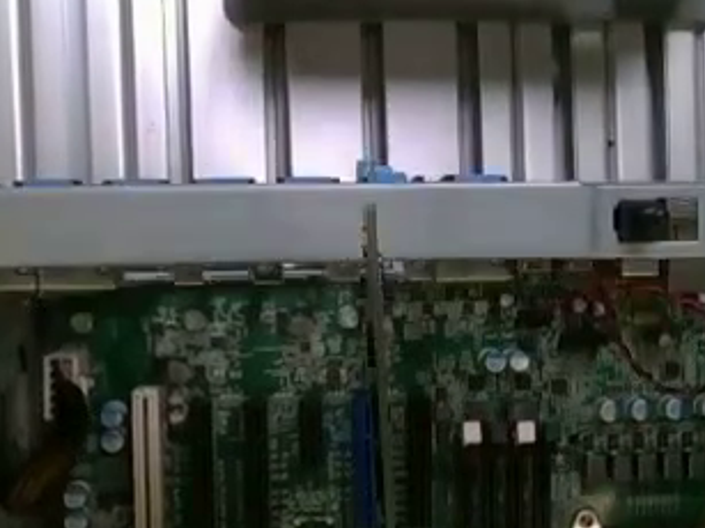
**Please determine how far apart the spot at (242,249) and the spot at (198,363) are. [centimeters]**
approx 15.9 centimeters

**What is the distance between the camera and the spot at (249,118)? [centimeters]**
Close to 36.6 centimeters.

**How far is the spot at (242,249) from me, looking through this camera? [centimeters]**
Roughly 19.3 centimeters.

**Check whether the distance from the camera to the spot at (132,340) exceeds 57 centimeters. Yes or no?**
No.

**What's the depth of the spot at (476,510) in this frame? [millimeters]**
Estimated at 352 millimeters.

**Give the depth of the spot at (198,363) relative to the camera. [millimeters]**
343 millimeters.

